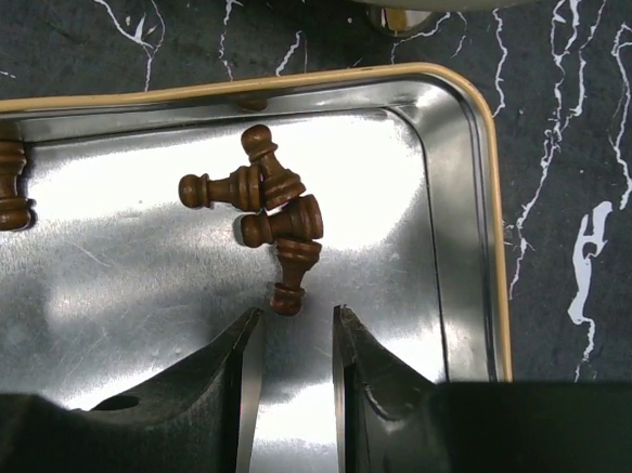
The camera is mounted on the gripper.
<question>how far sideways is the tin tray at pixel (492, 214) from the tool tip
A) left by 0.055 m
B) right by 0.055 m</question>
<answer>B) right by 0.055 m</answer>
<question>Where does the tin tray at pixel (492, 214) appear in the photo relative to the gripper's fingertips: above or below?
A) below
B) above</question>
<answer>B) above</answer>
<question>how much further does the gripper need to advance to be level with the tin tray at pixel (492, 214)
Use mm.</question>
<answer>10 mm</answer>
